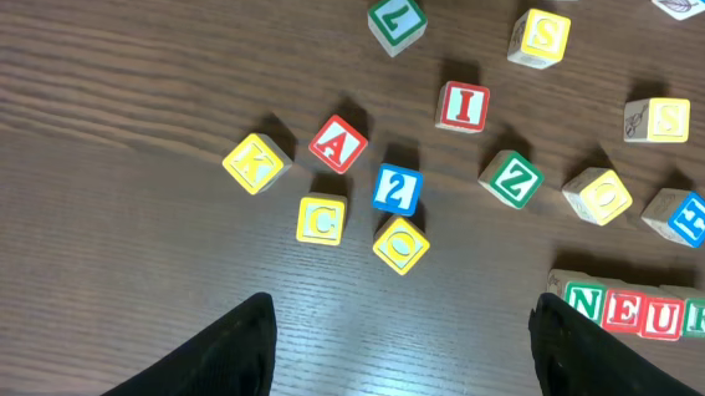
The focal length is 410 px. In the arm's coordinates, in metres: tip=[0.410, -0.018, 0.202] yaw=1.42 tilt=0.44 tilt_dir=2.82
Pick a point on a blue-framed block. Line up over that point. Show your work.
Blue-framed block: pixel (388, 204)
Spot straight below the gripper: (377, 211)
Offset right in the image ≈ 0.006 m
Offset up in the image ≈ 0.008 m
Image right, in the arm's axes = (cos(yaw), sin(yaw)) = (cos(1.42), sin(1.42)) = (0.150, 0.989)
Image up, in the arm's axes = (-sin(yaw), cos(yaw)) = (-0.989, 0.150)
Move = offset right × image right + offset up × image up = 0.006 × (0.150, 0.989) + 0.008 × (-0.989, 0.150) = (-0.007, 0.007) m
New position = tip + move = (0.410, -0.018) + (-0.007, 0.007) = (0.403, -0.011) m
Distance to move = √((-0.007)² + 0.007²) = 0.010 m
Lined up before moving (within 0.02 m)? 0.010 < 0.02, so yes
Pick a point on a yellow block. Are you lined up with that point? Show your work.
Yellow block: pixel (402, 245)
Spot straight below the gripper: (377, 211)
Offset right in the image ≈ 0.016 m
Offset up in the image ≈ -0.020 m
Image right, in the arm's axes = (cos(yaw), sin(yaw)) = (cos(1.42), sin(1.42)) = (0.150, 0.989)
Image up, in the arm's axes = (-sin(yaw), cos(yaw)) = (-0.989, 0.150)
Move = offset right × image right + offset up × image up = 0.016 × (0.150, 0.989) + (-0.020) × (-0.989, 0.150) = (0.022, 0.013) m
New position = tip + move = (0.410, -0.018) + (0.022, 0.013) = (0.432, -0.005) m
Distance to move = √(0.022² + 0.013²) = 0.026 m
Lined up (within 0.02 m)? 0.026 ≥ 0.02, so no
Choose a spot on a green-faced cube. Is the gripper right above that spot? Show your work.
Green-faced cube: pixel (396, 18)
Spot straight below the gripper: (377, 211)
Offset right in the image ≈ 0.010 m
Offset up in the image ≈ 0.132 m
Image right, in the arm's axes = (cos(yaw), sin(yaw)) = (cos(1.42), sin(1.42)) = (0.150, 0.989)
Image up, in the arm's axes = (-sin(yaw), cos(yaw)) = (-0.989, 0.150)
Move = offset right × image right + offset up × image up = 0.010 × (0.150, 0.989) + 0.132 × (-0.989, 0.150) = (-0.129, 0.030) m
New position = tip + move = (0.410, -0.018) + (-0.129, 0.030) = (0.281, 0.012) m
Distance to move = √((-0.129)² + 0.030²) = 0.132 m
Lined up (within 0.02 m)? 0.132 ≥ 0.02, so no
